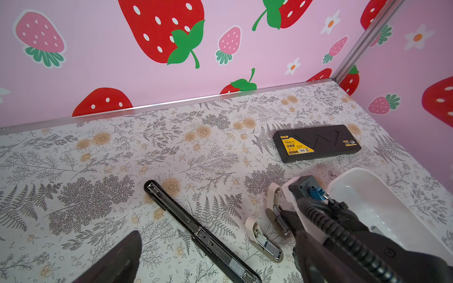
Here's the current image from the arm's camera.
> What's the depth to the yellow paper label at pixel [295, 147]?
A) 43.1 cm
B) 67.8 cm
A) 43.1 cm
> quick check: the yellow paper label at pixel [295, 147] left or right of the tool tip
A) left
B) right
B) right
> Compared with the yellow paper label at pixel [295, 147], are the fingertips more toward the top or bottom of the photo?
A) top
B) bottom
B) bottom
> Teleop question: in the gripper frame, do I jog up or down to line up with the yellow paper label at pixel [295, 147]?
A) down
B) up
A) down
